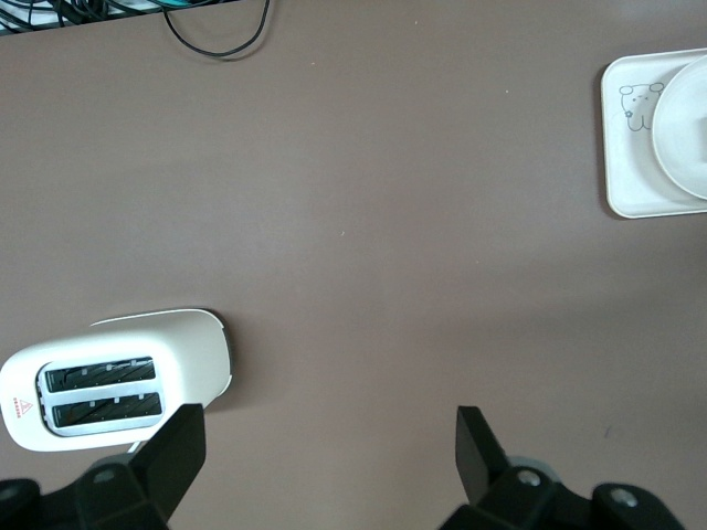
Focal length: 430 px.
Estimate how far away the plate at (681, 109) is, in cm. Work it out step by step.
Actual span: about 15.5 cm
Opposite edges: (679, 72), (679, 186)
Span in the image = 186 - 72 = 114 px
Depth = focal length * actual span / span in the image = 430 * 15.5 / 114 = 58.5 cm
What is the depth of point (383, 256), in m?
0.618
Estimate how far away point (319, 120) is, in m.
0.611
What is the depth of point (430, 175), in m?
0.609
